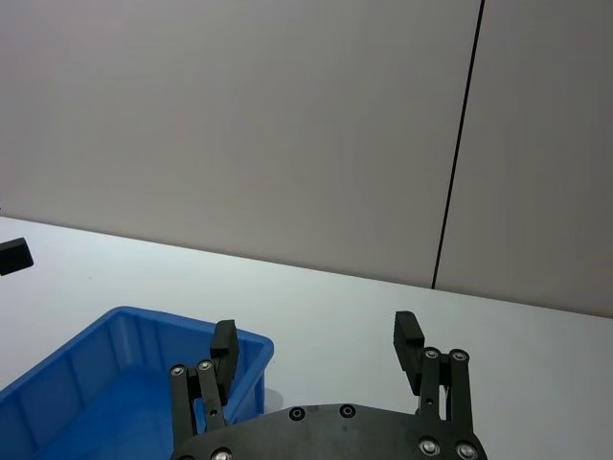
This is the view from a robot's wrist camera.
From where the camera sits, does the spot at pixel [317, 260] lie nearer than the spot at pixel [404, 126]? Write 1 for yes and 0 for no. 0
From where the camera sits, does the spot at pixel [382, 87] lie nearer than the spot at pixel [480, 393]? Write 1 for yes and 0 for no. 0
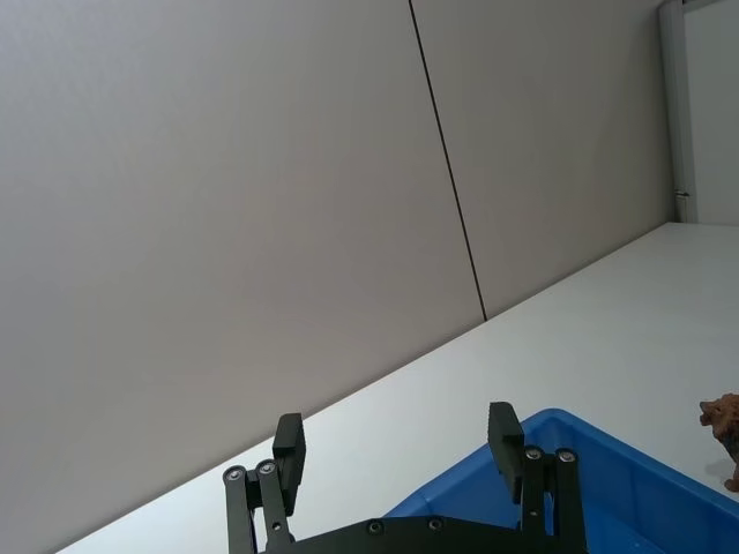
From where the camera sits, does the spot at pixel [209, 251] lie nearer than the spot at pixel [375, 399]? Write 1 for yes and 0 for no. 1
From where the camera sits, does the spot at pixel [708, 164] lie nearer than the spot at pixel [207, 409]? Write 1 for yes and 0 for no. 0
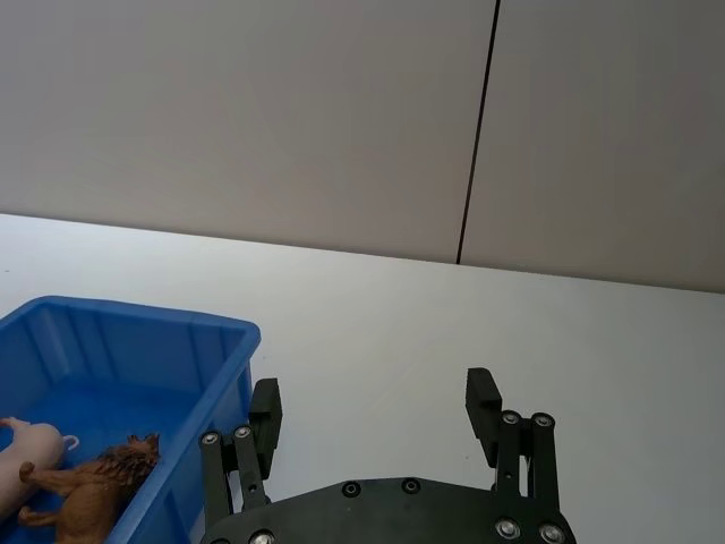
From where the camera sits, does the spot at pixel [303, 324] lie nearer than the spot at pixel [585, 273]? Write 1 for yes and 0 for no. 1
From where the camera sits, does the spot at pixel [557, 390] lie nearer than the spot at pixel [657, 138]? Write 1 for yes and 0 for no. 1
